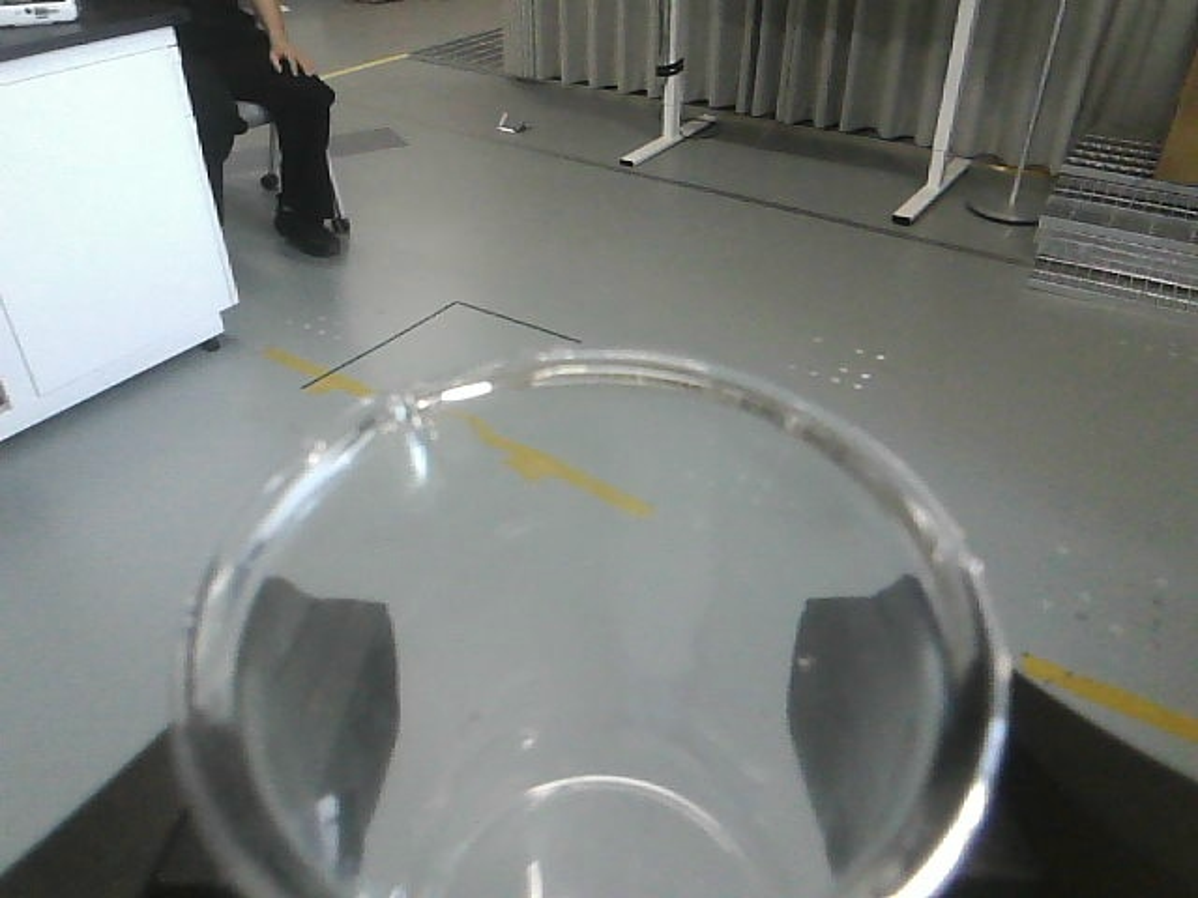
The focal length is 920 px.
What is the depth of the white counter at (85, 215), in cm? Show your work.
Physical span ≈ 71.3 cm
Opposite edges: (50, 53), (122, 382)
Span in the image = √((122 − 50)² + (382 − 53)²) = 337 px
Distance = focal length × physical span / span in the image = 920 × 71.3 / 337 = 194.6 cm
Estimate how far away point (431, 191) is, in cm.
326.0
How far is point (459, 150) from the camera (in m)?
3.641
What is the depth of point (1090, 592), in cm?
163.6
